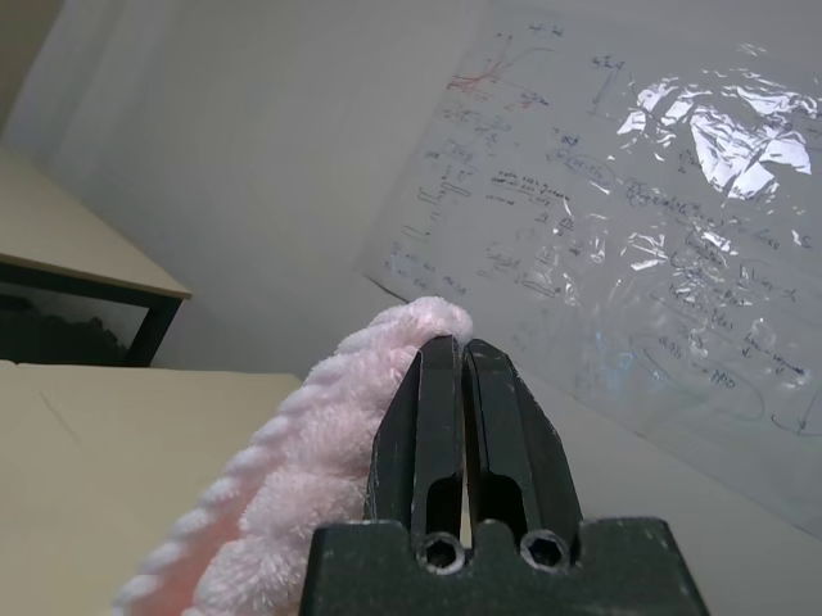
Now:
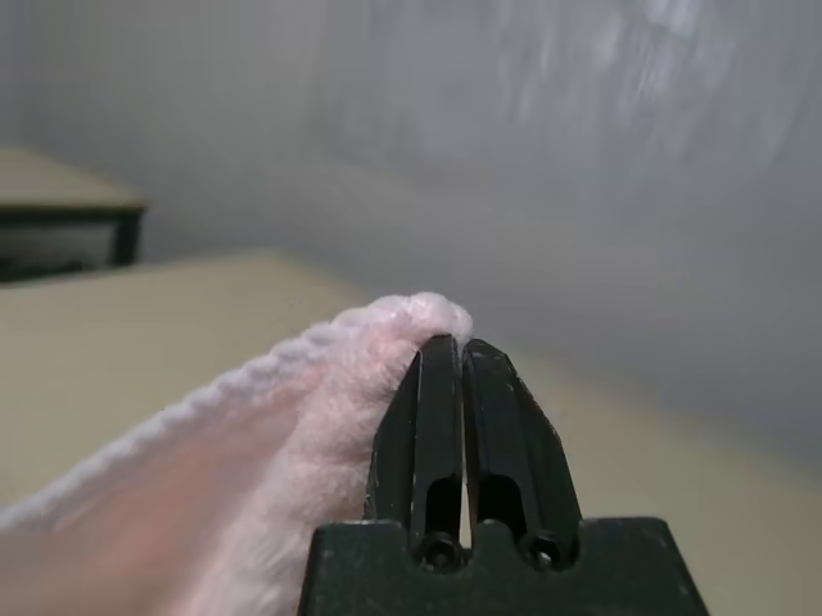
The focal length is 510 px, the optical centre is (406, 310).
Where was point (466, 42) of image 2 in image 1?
[525, 232]
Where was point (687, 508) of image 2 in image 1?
out of view
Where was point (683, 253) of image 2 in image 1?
[705, 482]
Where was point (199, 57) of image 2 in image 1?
[278, 181]
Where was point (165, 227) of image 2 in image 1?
[193, 320]
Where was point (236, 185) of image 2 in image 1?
[275, 300]
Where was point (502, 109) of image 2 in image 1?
[547, 298]
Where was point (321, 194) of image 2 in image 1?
[354, 330]
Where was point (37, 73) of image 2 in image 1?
[129, 158]
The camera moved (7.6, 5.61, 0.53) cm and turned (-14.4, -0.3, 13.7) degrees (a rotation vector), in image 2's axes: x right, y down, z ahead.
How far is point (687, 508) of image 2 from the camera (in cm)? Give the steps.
Match in image 1: out of view, so can't triangulate
Estimated depth ≈ 68.4 cm
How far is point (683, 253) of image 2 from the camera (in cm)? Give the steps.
Match in image 1: (705, 482)
Lens distortion: small
Corrected for the turn = (705, 482) rotated by (14.4, 0.3, -13.7) degrees = (715, 277)
Parallax in x = 715 - 683 = 32 px
Pixels from centre = 715 - 406 = 309 px
Depth = (focal length * move right - pixels from centre * move ahead) / parallax = (510 * 7.6 - 309 * 0.53) / 32 = (3876 - 163.77) / 32 = 3712.23 / 32 = 116.0 cm
